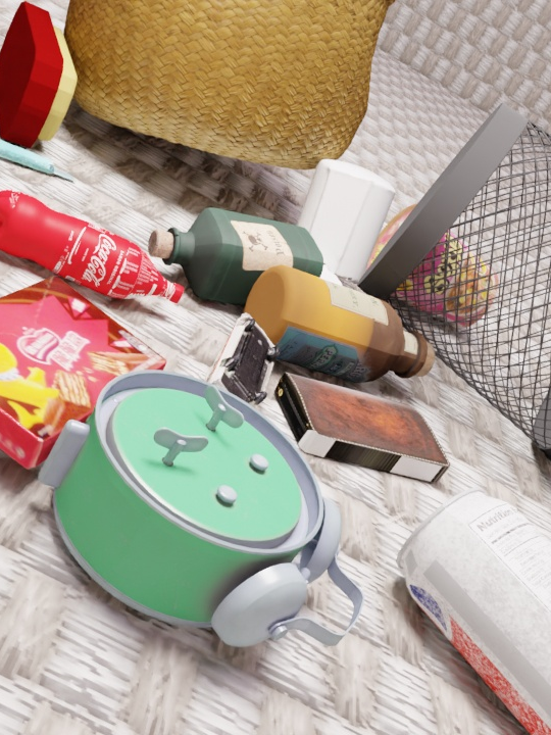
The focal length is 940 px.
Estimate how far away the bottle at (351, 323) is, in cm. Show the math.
Edge pixels: (246, 301), (433, 363)
Real size ≈ 15.1 cm
Apparent size = √((433 − 246)² + (363 − 301)²) = 197 px
Depth = focal length × real size / apparent size = 940 × 15.1 / 197 = 72.1 cm
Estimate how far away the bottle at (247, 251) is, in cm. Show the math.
Edge pixels: (149, 238), (321, 275)
Real size ≈ 13.6 cm
Apparent size = √((321 − 149)² + (275 − 238)²) = 176 px
Depth = focal length × real size / apparent size = 940 × 13.6 / 176 = 72.6 cm
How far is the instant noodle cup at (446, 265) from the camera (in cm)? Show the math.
Edge pixels: (380, 232), (484, 315)
Real size ≈ 13.4 cm
Apparent size = √((484 − 380)² + (315 − 232)²) = 133 px
Depth = focal length × real size / apparent size = 940 × 13.4 / 133 = 94.7 cm
